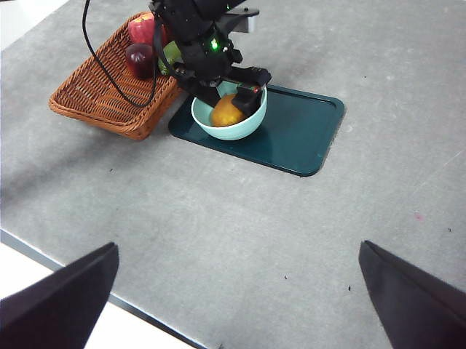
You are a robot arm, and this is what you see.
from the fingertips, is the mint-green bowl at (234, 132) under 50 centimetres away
yes

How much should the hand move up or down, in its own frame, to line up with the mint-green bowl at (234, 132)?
down by 4.7 centimetres

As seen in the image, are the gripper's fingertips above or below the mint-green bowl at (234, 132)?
below

